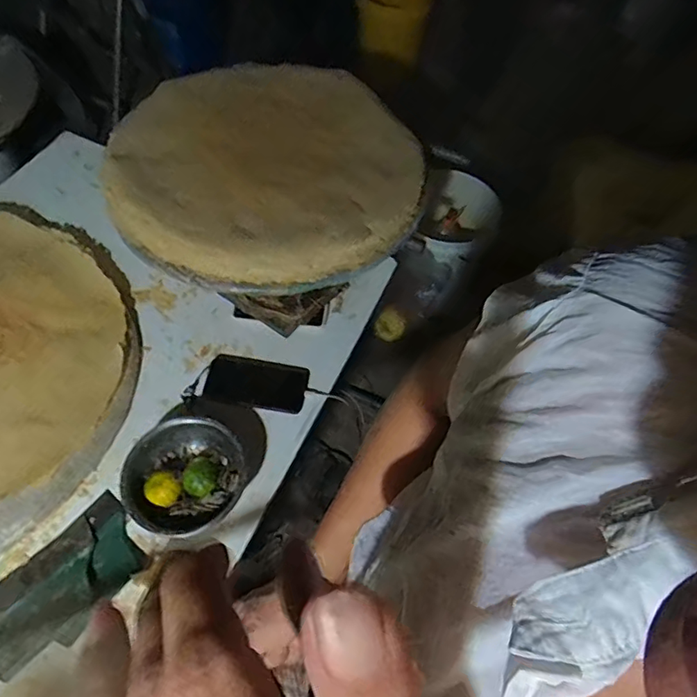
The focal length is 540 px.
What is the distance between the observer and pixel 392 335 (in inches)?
52.00

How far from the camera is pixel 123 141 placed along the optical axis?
3.619 ft

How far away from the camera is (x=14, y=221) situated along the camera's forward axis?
39.62 inches

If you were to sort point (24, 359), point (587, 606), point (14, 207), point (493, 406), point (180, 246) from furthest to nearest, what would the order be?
point (14, 207) > point (180, 246) > point (24, 359) > point (493, 406) > point (587, 606)

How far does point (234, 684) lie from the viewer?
0.122 meters

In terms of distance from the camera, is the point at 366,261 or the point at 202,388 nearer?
the point at 202,388

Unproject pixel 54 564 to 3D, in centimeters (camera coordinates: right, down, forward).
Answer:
(-38.9, 28.5, 72.0)

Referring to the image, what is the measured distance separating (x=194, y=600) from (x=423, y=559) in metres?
0.155

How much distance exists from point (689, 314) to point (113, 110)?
2.578m

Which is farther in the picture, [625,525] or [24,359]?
[24,359]

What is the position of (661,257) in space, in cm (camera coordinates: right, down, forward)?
(12.3, -3.6, 21.4)

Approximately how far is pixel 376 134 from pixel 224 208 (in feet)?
1.171

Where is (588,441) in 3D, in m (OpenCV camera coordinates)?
(0.098, 0.038, 0.222)

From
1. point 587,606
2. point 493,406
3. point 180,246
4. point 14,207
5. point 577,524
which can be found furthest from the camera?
point 14,207

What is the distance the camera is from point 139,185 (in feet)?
3.366

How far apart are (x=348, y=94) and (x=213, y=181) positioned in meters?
0.349

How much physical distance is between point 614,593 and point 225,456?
2.255ft

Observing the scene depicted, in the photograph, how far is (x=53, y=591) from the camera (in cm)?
69.5

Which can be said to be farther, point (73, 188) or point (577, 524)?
point (73, 188)

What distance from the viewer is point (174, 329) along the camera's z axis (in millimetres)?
944

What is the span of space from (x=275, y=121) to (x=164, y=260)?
39.2 cm

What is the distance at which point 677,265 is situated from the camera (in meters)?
0.208

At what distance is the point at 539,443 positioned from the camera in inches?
9.37
